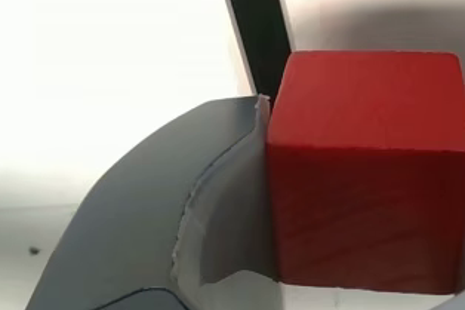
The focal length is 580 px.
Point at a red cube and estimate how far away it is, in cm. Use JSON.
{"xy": [369, 140], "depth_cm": 10.8}
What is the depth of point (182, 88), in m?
0.217
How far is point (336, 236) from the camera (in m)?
0.117
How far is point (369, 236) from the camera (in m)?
0.116
